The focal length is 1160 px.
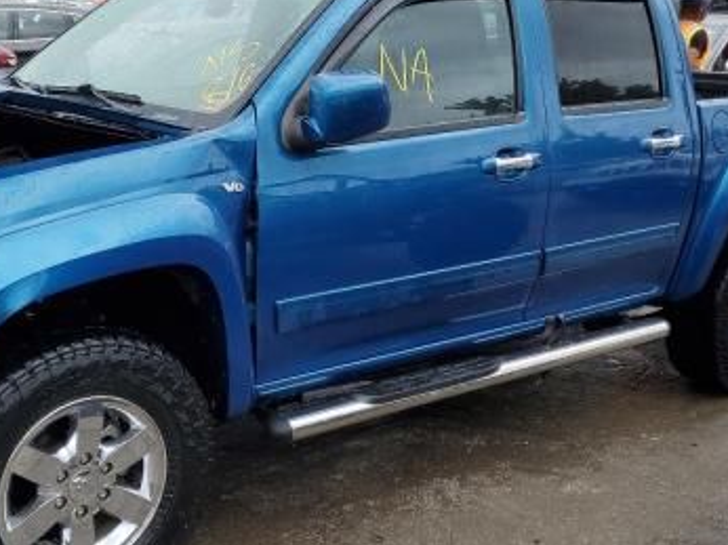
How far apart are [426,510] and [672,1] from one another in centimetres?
237

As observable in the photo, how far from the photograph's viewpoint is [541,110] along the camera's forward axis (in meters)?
4.18

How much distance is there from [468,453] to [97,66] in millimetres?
2099

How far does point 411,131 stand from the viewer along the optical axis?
3799 mm

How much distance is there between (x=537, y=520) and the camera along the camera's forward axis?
415 centimetres

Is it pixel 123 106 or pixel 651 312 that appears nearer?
pixel 123 106

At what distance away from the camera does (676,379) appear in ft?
19.0

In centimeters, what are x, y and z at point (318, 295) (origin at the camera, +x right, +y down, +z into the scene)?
(-14, 7, 361)

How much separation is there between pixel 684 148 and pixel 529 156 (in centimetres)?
96

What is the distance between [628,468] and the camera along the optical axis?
15.3 feet

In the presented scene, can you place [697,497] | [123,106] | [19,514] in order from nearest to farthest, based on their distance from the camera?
[19,514], [123,106], [697,497]

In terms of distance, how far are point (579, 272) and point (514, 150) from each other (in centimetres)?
68

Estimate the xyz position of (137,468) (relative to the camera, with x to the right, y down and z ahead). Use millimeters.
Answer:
(-660, 573, 3334)

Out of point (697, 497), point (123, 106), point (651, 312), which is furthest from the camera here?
point (651, 312)

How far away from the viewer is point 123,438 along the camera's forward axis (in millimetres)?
3251

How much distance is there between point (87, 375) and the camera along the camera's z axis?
10.0ft

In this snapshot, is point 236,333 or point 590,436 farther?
point 590,436

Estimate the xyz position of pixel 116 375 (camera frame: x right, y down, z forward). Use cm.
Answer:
(-68, 28, 313)

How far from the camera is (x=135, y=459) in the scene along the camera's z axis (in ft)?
10.7

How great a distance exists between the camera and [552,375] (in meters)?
5.80

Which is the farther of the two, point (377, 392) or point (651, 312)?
point (651, 312)

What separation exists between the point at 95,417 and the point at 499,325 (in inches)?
67.6

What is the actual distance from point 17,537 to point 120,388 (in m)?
0.49
